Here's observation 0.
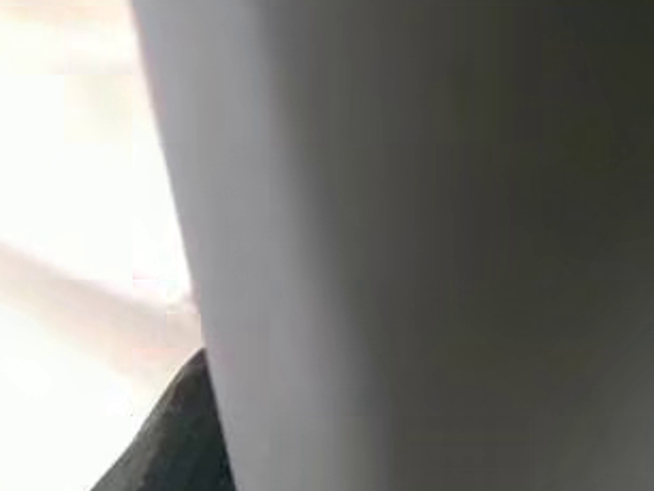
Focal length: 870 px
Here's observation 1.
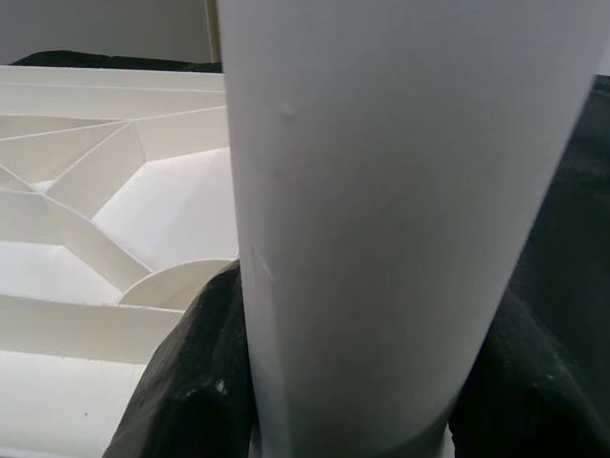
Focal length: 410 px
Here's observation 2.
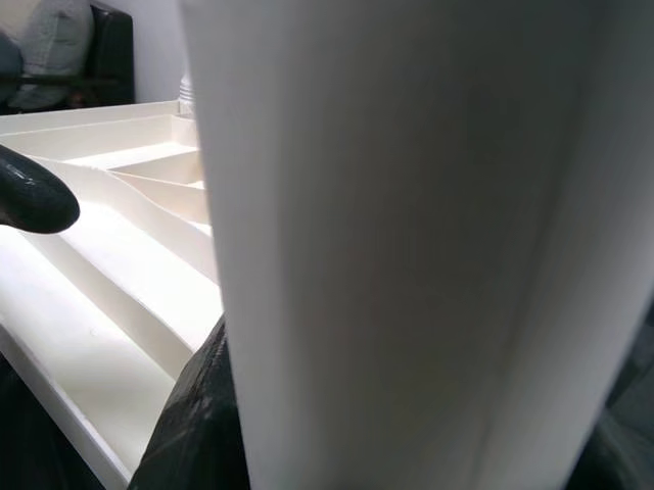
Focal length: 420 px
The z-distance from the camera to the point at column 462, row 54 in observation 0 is 4.6 centimetres.
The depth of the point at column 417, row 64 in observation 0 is 4.8 centimetres.
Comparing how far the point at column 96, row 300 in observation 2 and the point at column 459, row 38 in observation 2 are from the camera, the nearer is the point at column 459, row 38 in observation 2.
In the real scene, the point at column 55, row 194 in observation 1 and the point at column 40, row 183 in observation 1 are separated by 2.7 centimetres, point to point.
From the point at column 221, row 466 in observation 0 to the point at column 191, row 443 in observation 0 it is 0.3 centimetres.
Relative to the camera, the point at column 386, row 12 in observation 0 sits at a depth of 4.7 centimetres.
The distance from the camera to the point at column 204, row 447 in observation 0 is 6.6 centimetres.
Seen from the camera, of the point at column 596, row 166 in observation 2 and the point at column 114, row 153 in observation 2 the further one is the point at column 114, row 153 in observation 2.
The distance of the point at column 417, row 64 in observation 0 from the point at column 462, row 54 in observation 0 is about 0.3 centimetres.
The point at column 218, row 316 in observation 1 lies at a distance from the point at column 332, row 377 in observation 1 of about 2.0 centimetres.
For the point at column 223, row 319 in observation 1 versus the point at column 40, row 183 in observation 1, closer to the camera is the point at column 223, row 319 in observation 1.
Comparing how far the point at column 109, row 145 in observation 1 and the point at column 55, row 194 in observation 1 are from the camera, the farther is the point at column 109, row 145 in observation 1.
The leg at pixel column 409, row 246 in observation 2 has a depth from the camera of 4.9 centimetres.
